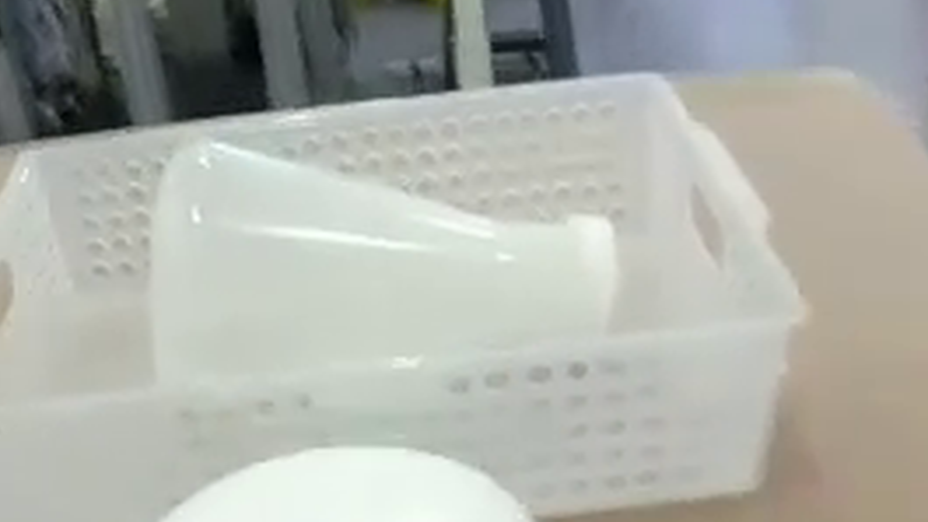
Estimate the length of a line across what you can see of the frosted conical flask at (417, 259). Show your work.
Actual size ≈ 16.6 cm
Edges: (152, 259), (614, 259)
Size in the image = 614 - 152 = 462 px
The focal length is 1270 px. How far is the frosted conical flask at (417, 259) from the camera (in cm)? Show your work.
Distance = focal length · actual size / size in the image = 1270 · 16.6 / 462 = 45.6 cm
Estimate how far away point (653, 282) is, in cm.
53.2
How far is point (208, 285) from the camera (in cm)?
42.9
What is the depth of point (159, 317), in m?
0.436
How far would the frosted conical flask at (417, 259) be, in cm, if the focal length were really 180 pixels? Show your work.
Distance = focal length · actual size / size in the image = 180 · 16.6 / 462 = 6.5 cm
